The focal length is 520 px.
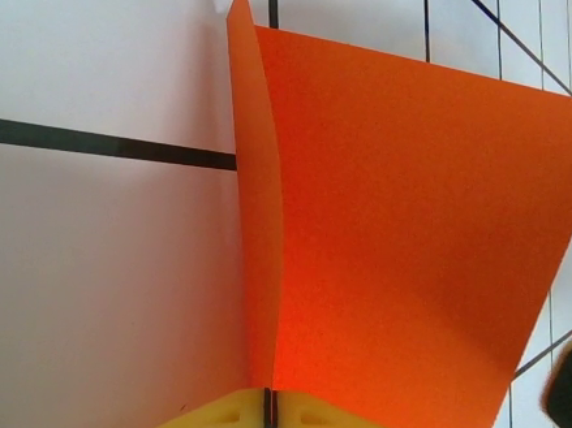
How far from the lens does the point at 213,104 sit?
0.391ft

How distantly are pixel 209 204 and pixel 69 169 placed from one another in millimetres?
34

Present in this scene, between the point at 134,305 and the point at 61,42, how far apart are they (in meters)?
0.051

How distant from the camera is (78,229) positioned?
9.1 cm

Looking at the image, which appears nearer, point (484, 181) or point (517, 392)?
point (484, 181)

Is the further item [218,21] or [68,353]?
[218,21]

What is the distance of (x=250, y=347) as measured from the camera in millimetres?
120

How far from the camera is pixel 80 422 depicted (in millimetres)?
90

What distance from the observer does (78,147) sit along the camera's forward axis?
9.2cm

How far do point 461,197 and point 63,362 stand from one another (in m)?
0.080

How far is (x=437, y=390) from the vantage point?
0.111 m

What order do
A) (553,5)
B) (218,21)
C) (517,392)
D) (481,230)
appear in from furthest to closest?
1. (553,5)
2. (517,392)
3. (218,21)
4. (481,230)

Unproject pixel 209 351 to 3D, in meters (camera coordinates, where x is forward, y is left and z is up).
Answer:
(0.115, 0.017, -0.031)

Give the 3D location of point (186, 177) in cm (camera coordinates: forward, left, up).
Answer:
(11.2, 2.2, 0.8)

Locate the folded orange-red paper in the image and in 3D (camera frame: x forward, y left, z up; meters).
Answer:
[422, 253], at (0.103, -0.027, -0.008)

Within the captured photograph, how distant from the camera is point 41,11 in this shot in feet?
0.288

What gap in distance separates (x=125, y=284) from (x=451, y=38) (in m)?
0.200

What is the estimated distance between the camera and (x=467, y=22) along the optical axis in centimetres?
25.6
